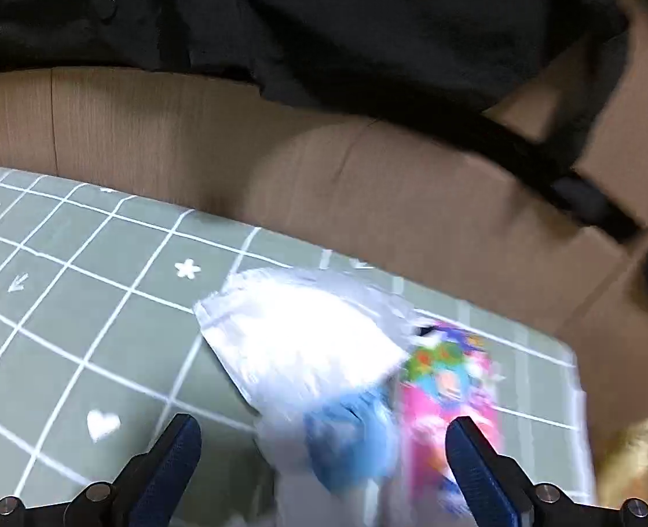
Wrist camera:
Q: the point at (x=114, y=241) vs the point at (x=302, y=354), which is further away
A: the point at (x=114, y=241)
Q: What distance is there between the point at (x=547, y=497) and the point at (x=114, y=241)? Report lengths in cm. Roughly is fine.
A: 24 cm
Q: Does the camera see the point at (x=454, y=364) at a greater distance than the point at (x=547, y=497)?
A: yes
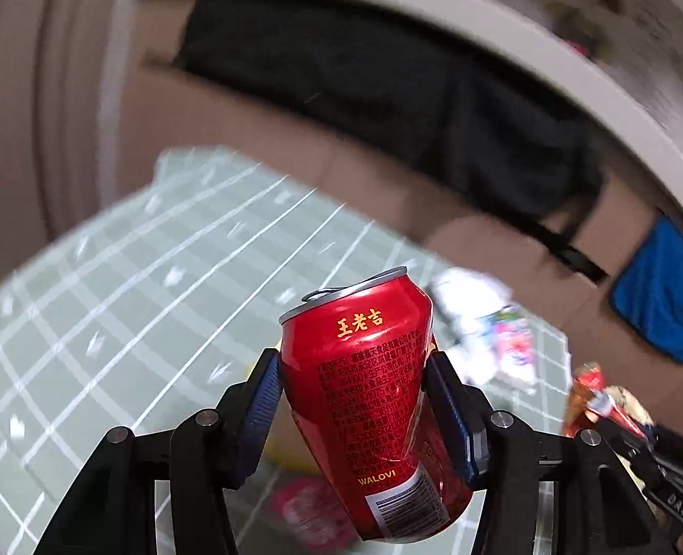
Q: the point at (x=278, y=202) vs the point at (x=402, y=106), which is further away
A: the point at (x=278, y=202)
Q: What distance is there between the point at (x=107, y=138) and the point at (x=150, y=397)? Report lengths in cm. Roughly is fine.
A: 63 cm
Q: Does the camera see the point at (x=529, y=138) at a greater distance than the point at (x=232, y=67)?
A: no
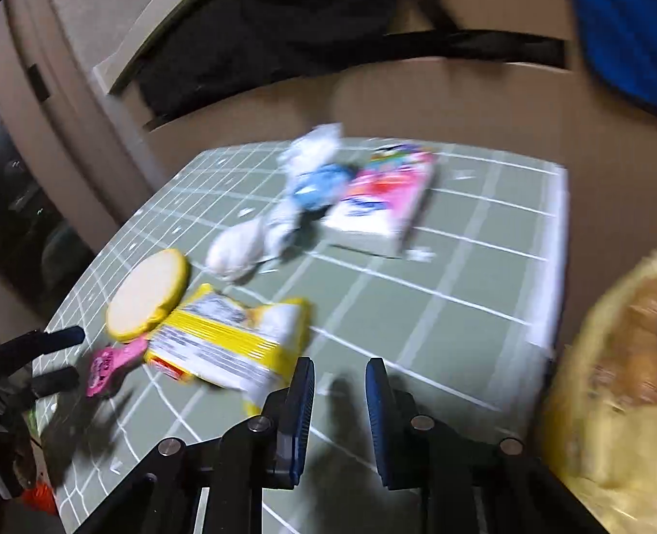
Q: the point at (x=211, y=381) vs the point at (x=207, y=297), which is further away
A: the point at (x=207, y=297)
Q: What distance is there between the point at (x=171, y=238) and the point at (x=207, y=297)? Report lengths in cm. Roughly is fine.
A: 19 cm
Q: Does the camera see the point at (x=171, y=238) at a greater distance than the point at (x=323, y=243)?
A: yes
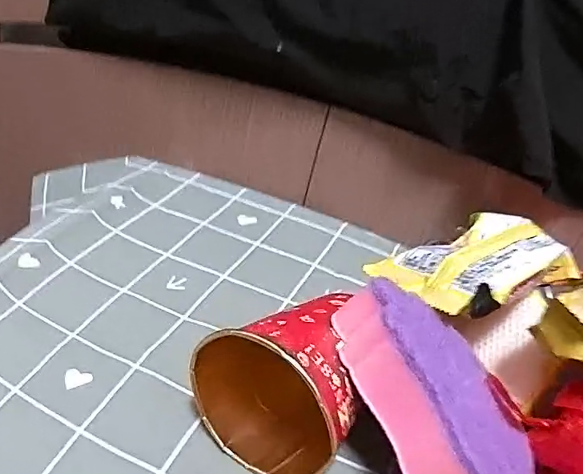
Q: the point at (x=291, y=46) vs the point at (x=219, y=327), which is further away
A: the point at (x=291, y=46)
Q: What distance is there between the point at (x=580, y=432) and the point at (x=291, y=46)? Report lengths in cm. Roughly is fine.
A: 33 cm
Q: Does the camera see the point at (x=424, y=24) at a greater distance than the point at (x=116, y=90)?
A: no
